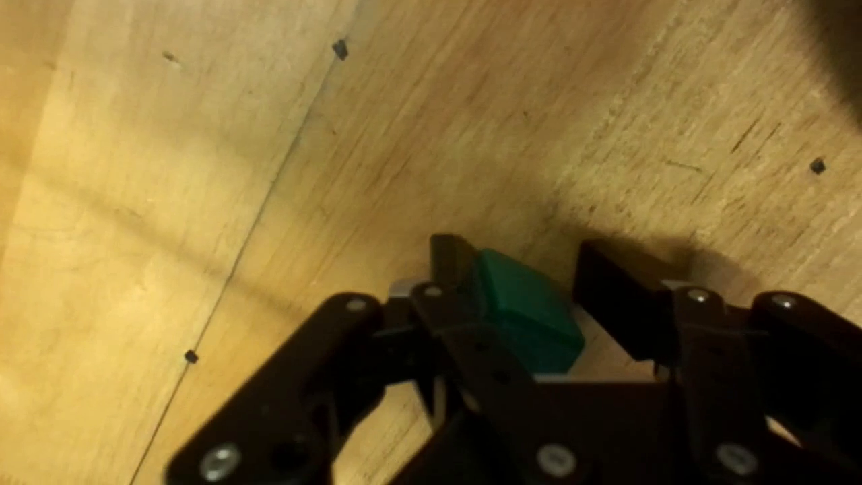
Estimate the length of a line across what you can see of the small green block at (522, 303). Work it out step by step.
True size ≈ 4.5 cm
Edge pixels: (480, 250), (572, 366)
Size in pixels = sqrt((572 - 480)^2 + (366 - 250)^2) = 148 px
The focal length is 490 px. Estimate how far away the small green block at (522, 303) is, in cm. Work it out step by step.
Depth = focal length * true size / size in pixels = 490 * 4.5 / 148 = 14.9 cm
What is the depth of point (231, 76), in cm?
16.5
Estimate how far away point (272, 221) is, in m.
0.178
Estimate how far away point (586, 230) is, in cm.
16.8
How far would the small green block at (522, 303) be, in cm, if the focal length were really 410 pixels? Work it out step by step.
Depth = focal length * true size / size in pixels = 410 * 4.5 / 148 = 12.5 cm
